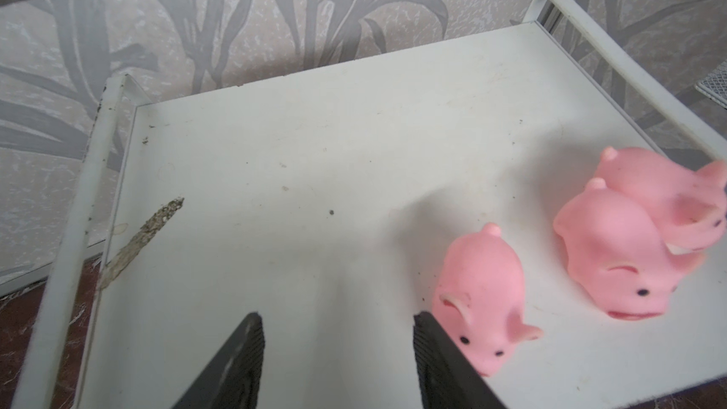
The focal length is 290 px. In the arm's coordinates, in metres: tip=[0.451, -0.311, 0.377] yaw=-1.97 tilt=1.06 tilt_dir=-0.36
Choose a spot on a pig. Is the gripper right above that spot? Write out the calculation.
Pig: at (481, 296)
Going straight down, the gripper lands at: (340, 339)
Offset right in the image: about 0.050 m
Offset up in the image: about 0.009 m
Image right, in the arm's axes = (cos(yaw), sin(yaw)) = (cos(-1.97), sin(-1.97)) = (-0.389, -0.921)
Image up, in the arm's axes = (-sin(yaw), cos(yaw)) = (0.921, -0.389)
Move = offset right * image right + offset up * image up = 0.050 * (-0.389, -0.921) + 0.009 * (0.921, -0.389) = (-0.011, -0.050) m
Target = tip + move = (0.451, -0.311) + (-0.011, -0.050) = (0.440, -0.361) m
Distance to move = sqrt((-0.011)^2 + (-0.050)^2) = 0.051 m
Lined up (within 0.02 m)? 0.051 >= 0.02, so no
